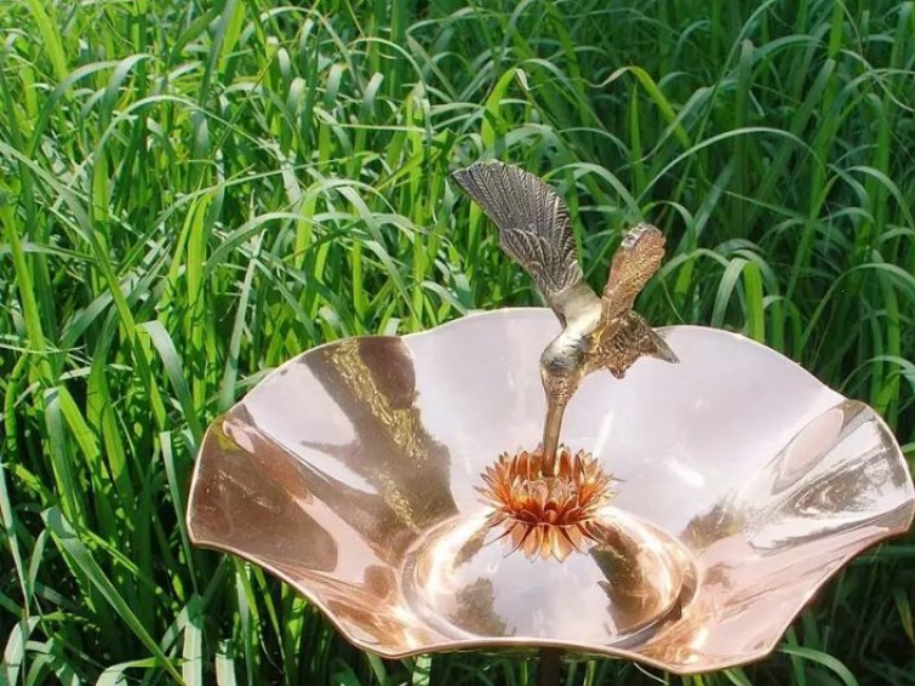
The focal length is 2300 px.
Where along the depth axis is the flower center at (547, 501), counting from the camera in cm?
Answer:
139cm
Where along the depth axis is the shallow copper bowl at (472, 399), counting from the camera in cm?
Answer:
153cm
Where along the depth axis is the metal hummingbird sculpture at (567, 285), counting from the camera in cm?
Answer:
139cm
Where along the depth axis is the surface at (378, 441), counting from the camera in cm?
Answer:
150cm
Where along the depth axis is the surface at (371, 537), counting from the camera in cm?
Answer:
144cm
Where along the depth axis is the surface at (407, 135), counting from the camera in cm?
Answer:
195cm
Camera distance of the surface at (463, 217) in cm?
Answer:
195cm
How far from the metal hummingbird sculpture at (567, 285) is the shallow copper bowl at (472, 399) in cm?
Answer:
17cm
